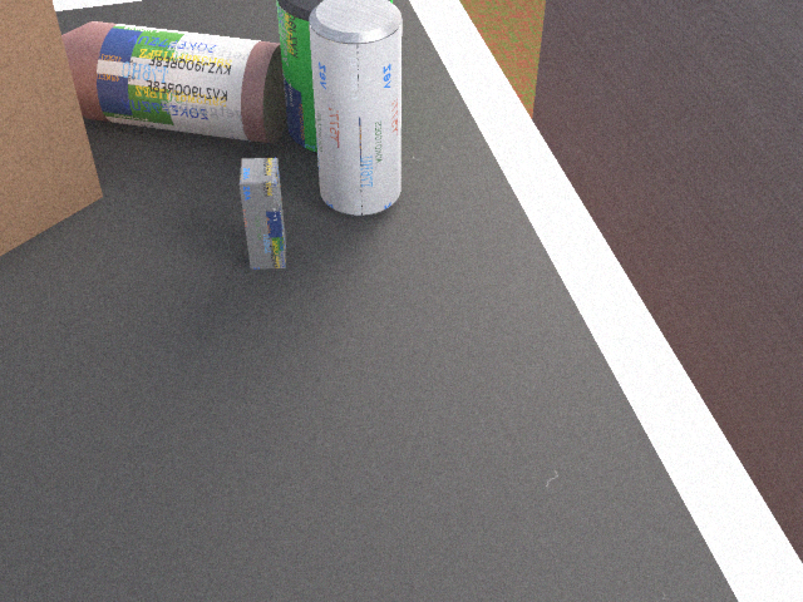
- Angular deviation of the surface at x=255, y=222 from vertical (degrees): 0
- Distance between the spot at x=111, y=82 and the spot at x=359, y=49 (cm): 20
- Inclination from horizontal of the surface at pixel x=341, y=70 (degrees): 90
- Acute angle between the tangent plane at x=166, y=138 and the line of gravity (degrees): 90
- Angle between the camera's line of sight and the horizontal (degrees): 45
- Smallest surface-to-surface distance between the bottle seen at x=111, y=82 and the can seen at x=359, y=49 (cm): 5
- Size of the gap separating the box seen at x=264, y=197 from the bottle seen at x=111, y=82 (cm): 8
